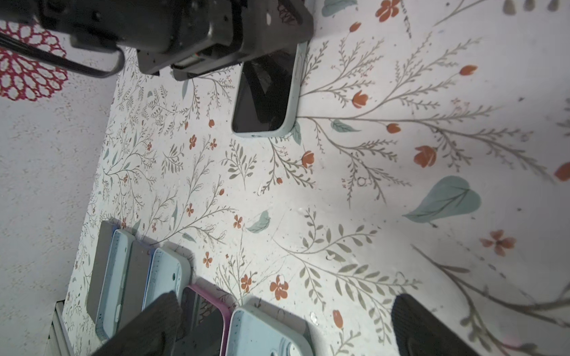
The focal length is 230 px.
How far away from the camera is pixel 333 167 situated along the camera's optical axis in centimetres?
16.1

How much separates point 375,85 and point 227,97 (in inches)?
6.45

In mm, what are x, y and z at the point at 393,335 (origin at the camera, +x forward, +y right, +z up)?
(123, 59, -80)

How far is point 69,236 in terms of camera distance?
1.821 feet

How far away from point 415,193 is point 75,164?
71.7 centimetres

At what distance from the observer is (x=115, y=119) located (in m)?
0.50

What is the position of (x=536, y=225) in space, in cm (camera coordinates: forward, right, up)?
(9.7, 10.9, -1.9)

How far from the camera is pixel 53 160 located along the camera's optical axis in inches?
20.54

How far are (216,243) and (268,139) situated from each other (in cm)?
10.9

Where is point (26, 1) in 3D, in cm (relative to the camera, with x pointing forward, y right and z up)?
(8.8, -9.9, 6.3)

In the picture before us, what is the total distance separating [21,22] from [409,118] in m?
0.19

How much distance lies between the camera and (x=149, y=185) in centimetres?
34.0

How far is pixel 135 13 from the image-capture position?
111 mm

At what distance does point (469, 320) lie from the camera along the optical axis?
10.5cm

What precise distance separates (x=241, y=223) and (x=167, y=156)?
182 millimetres

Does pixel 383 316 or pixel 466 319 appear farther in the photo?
pixel 383 316

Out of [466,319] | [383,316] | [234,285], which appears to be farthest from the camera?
[234,285]

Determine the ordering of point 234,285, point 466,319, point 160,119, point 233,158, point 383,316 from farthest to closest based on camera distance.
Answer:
point 160,119 → point 233,158 → point 234,285 → point 383,316 → point 466,319

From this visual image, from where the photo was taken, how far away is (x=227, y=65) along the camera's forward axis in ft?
0.49

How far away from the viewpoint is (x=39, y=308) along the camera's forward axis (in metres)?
0.53

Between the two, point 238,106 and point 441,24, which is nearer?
point 441,24

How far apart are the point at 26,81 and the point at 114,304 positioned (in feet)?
1.58

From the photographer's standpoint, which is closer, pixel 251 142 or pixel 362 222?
pixel 362 222
